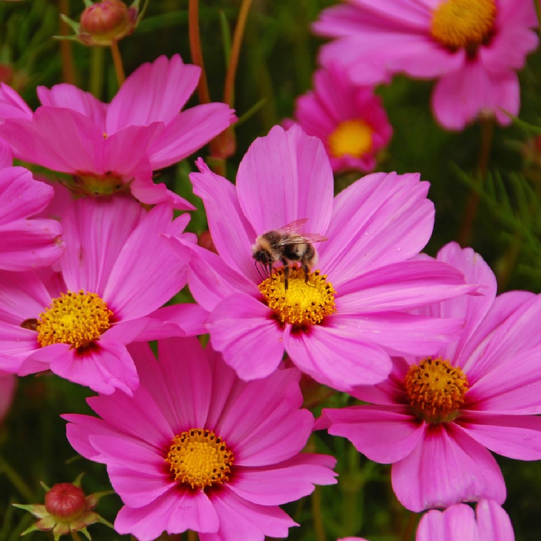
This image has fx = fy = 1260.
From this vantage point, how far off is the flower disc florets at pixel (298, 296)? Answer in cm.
roughly 28.0 centimeters
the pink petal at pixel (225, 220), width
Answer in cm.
roughly 1.6 centimeters
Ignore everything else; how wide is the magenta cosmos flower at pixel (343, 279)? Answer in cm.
roughly 6.5 centimeters
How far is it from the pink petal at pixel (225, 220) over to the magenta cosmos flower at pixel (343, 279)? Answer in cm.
roughly 3.2 centimeters
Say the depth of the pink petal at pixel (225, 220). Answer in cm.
roughly 27.7 centimeters
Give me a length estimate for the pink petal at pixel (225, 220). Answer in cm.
roughly 3.0 centimeters
